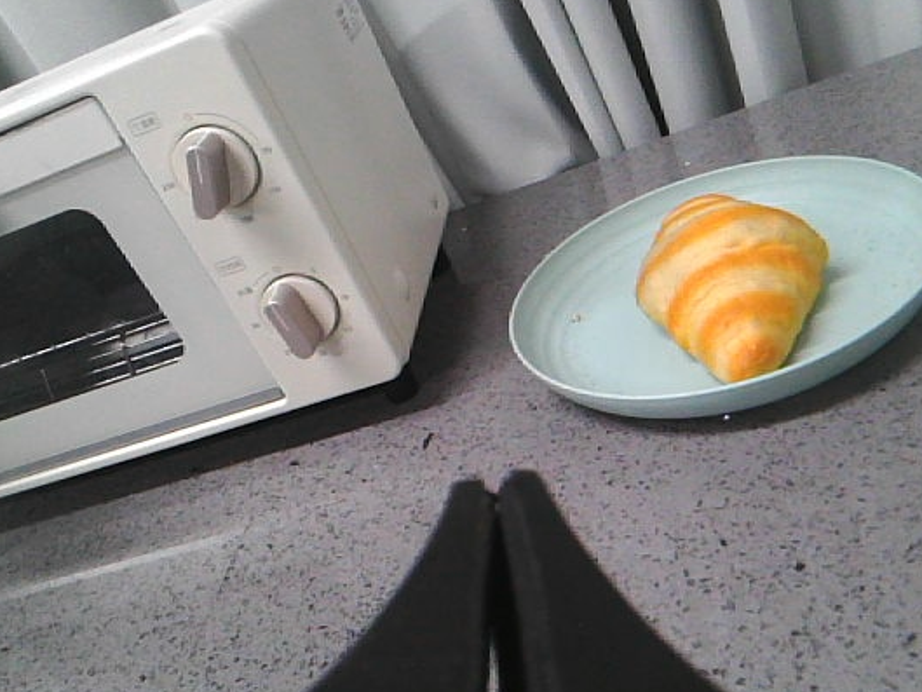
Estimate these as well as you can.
**Would swinging the camera right bring the bread at (732, 269) closer to the middle of the image?**
yes

**A crop window starts centred on the image; to bring it closer to the bread at (732, 269), should it slide left or right?**
right

